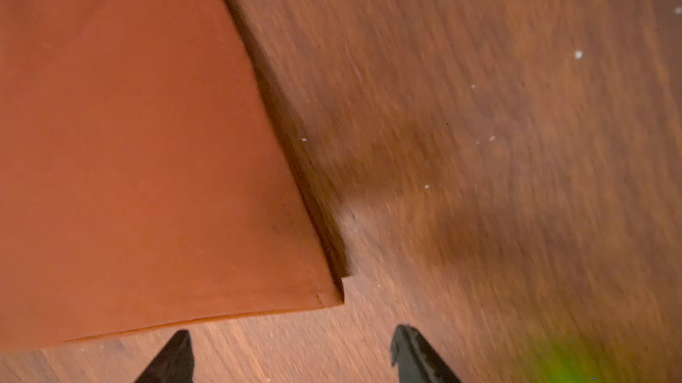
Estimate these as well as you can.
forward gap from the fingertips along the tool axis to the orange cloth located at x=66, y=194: 2.5 in
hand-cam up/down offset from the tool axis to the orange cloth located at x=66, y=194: Up 0.3 in
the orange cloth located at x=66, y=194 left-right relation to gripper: Left
